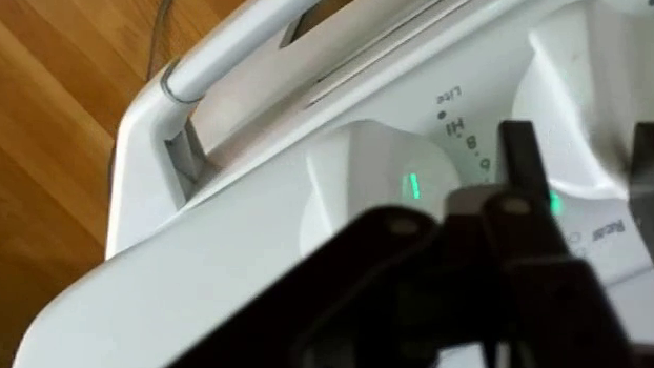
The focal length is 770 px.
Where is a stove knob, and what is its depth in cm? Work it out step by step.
Position in the image: (373, 164)
Opposite edges: (311, 193), (448, 157)
Size in the image = √((448 - 311)² + (193 - 157)²) = 142 px
True size ≈ 3.9 cm
Depth = focal length × true size / size in the image = 770 × 3.9 / 142 = 21.1 cm
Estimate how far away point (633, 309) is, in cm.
17.7
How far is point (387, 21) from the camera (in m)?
0.346
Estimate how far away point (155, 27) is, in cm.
120.0
